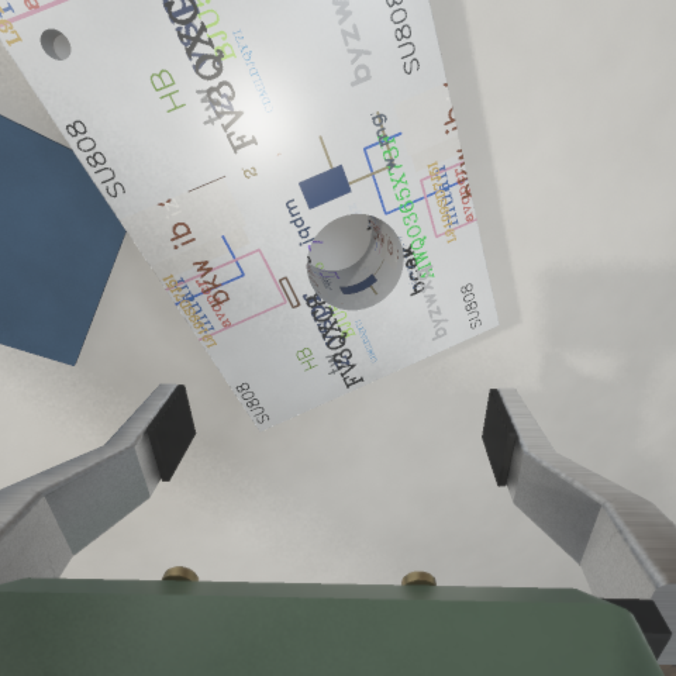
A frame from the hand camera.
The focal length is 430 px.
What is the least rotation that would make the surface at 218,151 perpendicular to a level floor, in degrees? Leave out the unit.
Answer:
90
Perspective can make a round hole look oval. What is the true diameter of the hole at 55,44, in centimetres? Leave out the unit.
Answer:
0.7
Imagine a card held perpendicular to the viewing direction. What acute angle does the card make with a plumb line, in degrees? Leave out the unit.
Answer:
61
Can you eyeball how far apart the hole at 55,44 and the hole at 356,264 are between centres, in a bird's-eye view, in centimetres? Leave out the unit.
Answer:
10.9
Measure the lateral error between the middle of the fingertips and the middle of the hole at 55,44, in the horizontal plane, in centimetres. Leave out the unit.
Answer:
11.6
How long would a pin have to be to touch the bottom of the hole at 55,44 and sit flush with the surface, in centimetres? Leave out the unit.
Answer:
0.9
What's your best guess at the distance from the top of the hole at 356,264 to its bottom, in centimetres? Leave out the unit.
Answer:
5.3
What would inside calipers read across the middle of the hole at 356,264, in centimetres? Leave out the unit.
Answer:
3.9
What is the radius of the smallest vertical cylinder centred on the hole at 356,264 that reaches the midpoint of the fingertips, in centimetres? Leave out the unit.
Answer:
3.2
